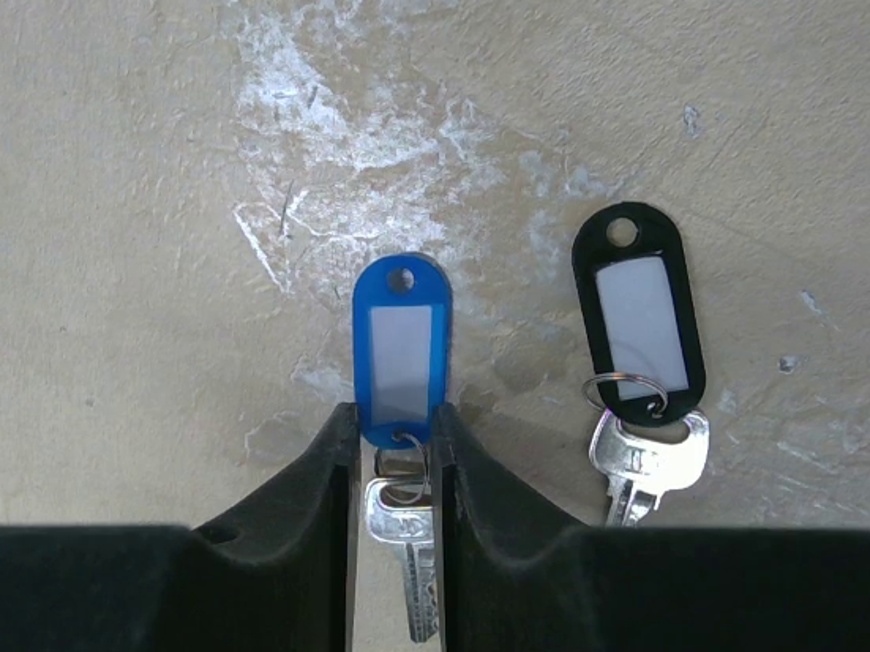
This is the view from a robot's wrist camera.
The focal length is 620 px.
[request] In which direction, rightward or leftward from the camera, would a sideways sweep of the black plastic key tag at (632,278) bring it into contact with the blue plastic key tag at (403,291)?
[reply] leftward
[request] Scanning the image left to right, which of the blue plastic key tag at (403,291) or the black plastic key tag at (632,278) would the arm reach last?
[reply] the black plastic key tag
